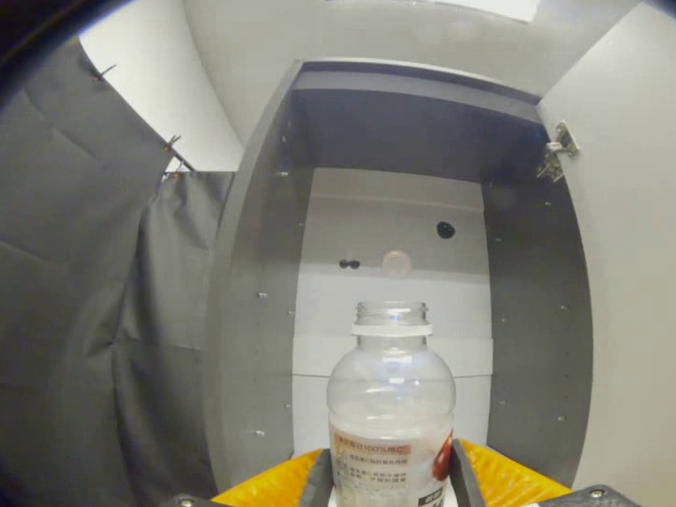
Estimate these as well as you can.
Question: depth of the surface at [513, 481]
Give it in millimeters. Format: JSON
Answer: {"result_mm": 60}

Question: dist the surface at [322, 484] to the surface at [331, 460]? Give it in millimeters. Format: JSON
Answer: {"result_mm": 15}

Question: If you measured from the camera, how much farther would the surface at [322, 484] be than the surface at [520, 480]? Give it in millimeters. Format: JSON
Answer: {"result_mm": 25}

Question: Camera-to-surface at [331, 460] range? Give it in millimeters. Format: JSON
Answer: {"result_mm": 99}

